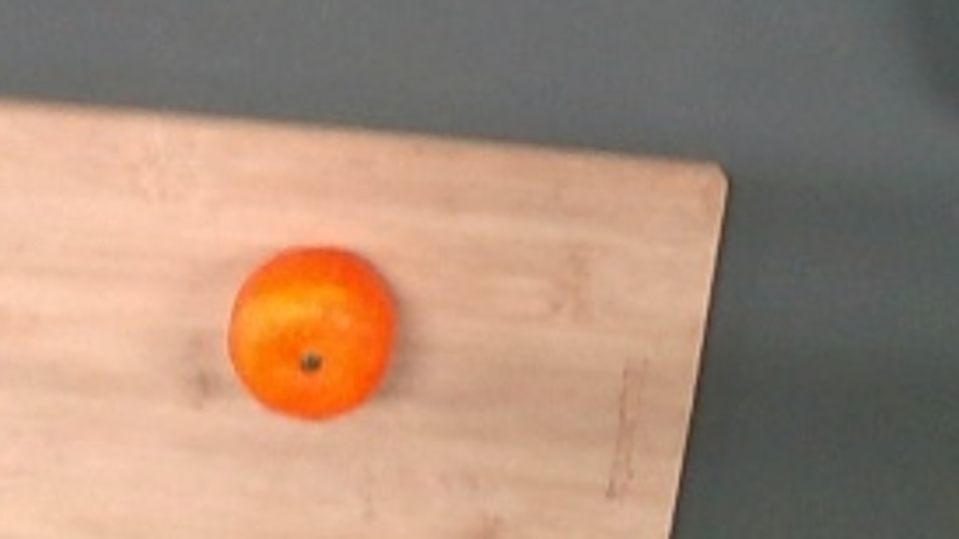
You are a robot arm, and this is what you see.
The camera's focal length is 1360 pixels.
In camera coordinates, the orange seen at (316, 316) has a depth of 52.7cm.
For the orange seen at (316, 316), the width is 6.5cm.
